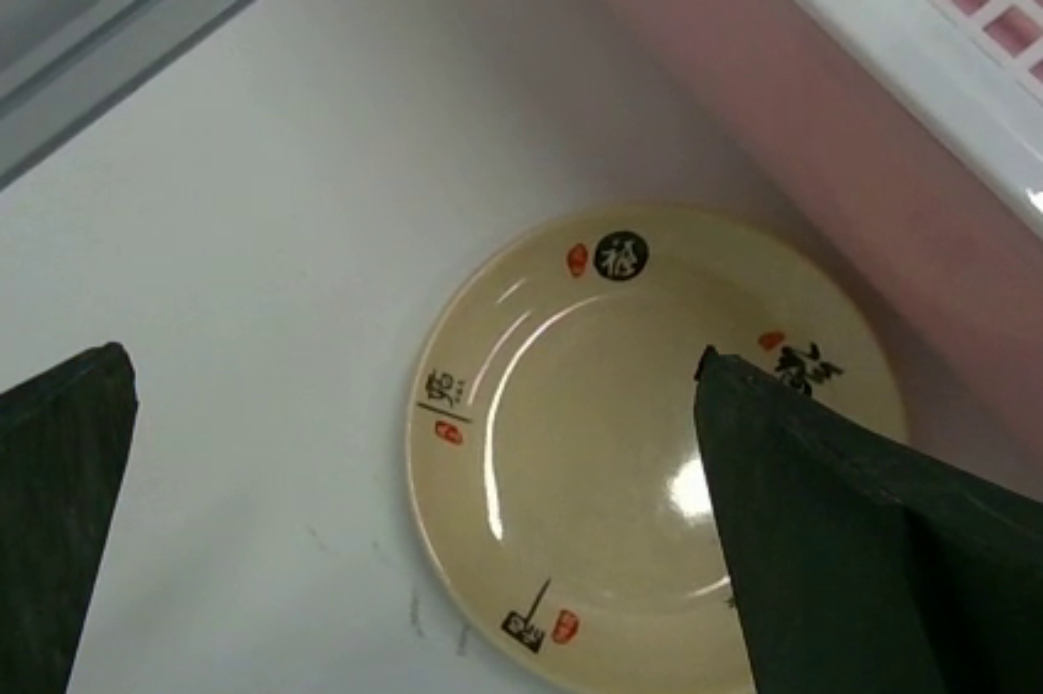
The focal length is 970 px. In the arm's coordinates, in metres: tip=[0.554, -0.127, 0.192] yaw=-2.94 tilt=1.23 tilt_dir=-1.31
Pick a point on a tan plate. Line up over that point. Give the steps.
Tan plate: pixel (559, 495)
Going straight down, the gripper lands at: (521, 495)
Error right in the picture ≈ 0.012 m
Error up in the picture ≈ 0.000 m
Picture right, in the arm's axes = (cos(yaw), sin(yaw)) = (cos(-2.94), sin(-2.94)) = (-0.980, -0.200)
Picture up, in the arm's axes = (-sin(yaw), cos(yaw)) = (0.200, -0.980)
Move = error right × picture right + error up × picture up = 0.012 × (-0.980, -0.200) + 0.000 × (0.200, -0.980) = (-0.012, -0.002) m
Goal = tip + move = (0.554, -0.127) + (-0.012, -0.002) = (0.542, -0.129) m
Distance to move = √((-0.012)² + (-0.002)²) = 0.012 m
Lined up before moving (within 0.02 m)? 0.012 < 0.02, so yes
